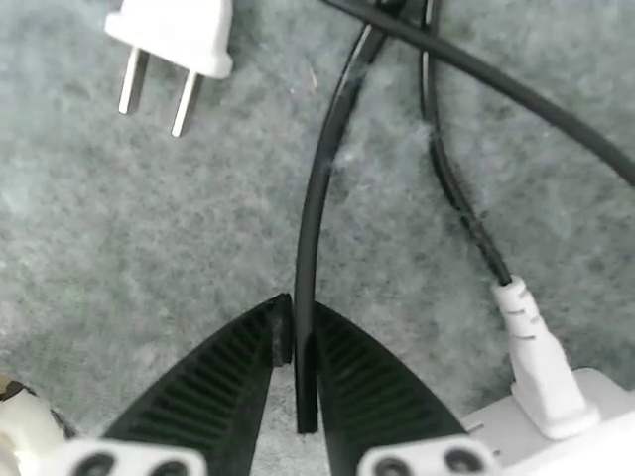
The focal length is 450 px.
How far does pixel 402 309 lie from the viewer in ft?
0.47

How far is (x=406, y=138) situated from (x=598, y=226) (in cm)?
5.9

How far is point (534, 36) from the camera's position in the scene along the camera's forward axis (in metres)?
0.10

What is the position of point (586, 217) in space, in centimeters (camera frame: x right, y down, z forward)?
(7.4, -0.4, 12.2)

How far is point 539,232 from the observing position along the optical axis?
12.5 centimetres

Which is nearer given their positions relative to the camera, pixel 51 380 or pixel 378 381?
pixel 378 381

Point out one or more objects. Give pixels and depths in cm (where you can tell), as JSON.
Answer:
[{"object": "loose white two-prong plug", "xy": [174, 39], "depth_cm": 10.4}, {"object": "black cord", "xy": [322, 189]}]

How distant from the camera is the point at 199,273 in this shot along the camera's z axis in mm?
142

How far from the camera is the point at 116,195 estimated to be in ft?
0.43

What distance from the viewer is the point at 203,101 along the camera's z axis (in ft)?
0.38

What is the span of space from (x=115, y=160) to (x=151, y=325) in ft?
0.19

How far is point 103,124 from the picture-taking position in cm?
12.2

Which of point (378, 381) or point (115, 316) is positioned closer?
point (378, 381)

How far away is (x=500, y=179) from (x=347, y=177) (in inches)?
1.58

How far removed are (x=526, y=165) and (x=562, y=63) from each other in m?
0.03

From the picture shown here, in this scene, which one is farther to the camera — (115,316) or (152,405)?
(115,316)

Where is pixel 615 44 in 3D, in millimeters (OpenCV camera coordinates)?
(69, -43, 102)

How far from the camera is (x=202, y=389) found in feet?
0.30
